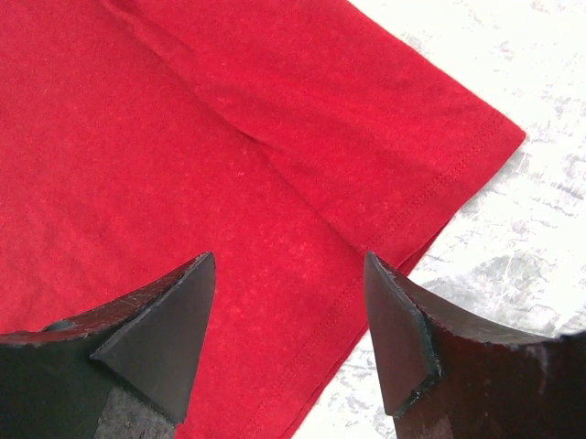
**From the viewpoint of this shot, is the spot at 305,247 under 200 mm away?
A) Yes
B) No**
B

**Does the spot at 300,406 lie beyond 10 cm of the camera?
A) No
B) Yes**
B

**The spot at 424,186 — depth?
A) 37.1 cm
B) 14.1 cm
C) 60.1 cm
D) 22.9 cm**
D

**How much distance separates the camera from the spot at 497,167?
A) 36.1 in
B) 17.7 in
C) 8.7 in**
C

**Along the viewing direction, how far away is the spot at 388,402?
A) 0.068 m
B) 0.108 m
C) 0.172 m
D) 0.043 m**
B

